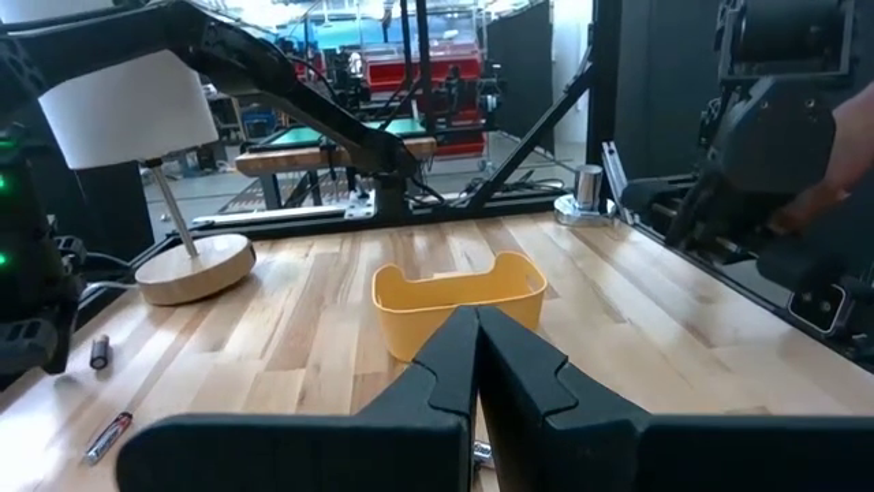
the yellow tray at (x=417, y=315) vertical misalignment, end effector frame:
5 inches down
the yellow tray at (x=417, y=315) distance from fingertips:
10 inches
